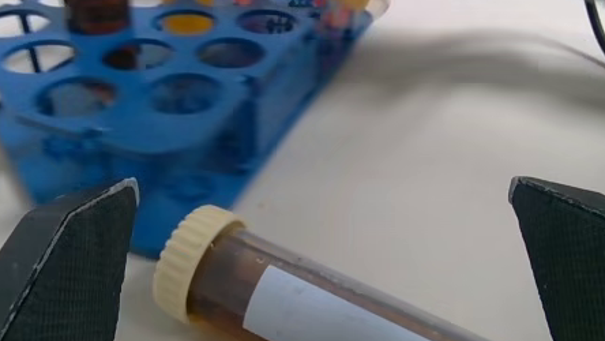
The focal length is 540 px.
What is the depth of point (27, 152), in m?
0.227
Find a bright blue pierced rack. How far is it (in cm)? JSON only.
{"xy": [187, 122], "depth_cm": 17.9}
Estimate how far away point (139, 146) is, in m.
0.168
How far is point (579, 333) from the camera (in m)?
0.080
